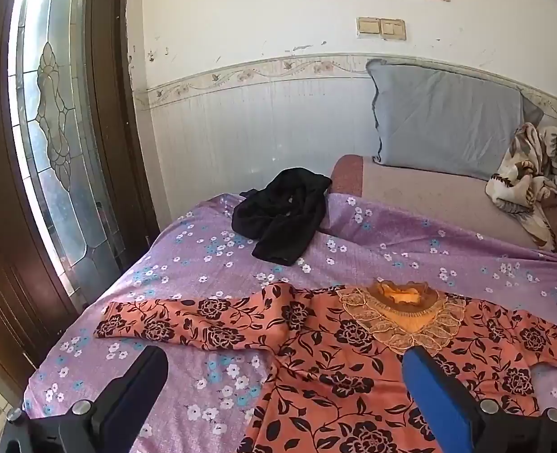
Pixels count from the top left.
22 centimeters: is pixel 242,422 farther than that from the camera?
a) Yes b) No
a
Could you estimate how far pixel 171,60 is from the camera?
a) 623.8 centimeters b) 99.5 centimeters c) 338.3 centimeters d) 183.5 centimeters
b
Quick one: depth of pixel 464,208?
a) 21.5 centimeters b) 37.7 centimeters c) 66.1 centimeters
c
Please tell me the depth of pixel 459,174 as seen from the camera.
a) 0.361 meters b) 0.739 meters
b
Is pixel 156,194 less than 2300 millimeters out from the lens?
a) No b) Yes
b
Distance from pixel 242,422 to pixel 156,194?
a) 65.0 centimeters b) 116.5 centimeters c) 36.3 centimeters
b
